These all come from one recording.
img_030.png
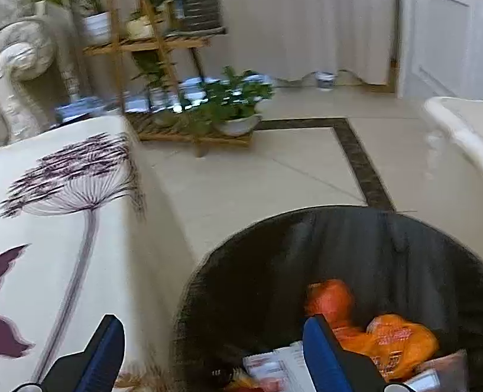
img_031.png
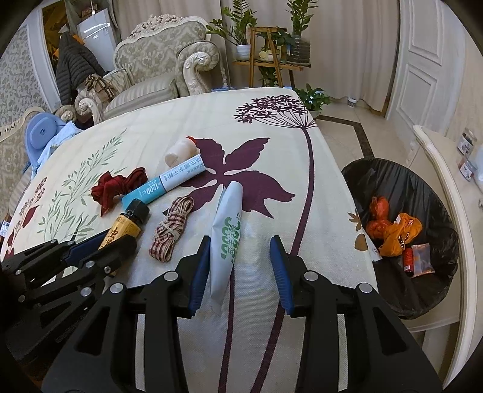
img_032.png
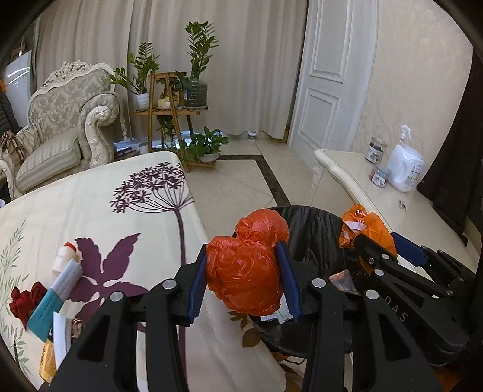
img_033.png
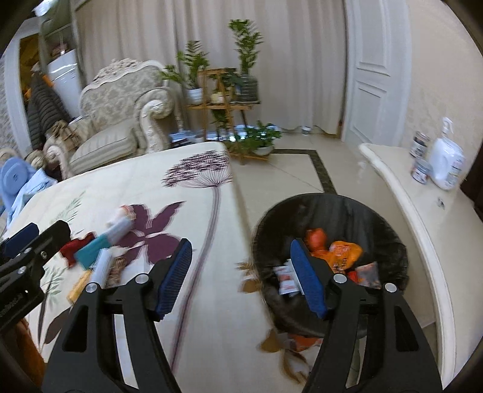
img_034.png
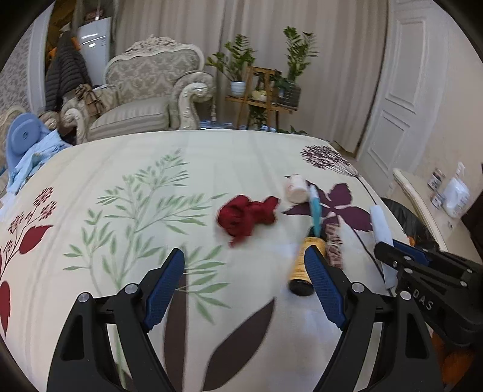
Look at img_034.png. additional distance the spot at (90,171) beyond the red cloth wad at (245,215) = 0.07 metres
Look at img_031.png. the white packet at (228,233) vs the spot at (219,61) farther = the spot at (219,61)
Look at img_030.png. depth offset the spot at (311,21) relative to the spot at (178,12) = 0.53 metres
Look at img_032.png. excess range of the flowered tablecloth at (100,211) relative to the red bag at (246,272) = 0.09 metres
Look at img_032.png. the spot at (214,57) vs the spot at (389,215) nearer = the spot at (389,215)
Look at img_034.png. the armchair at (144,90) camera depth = 1.32 metres
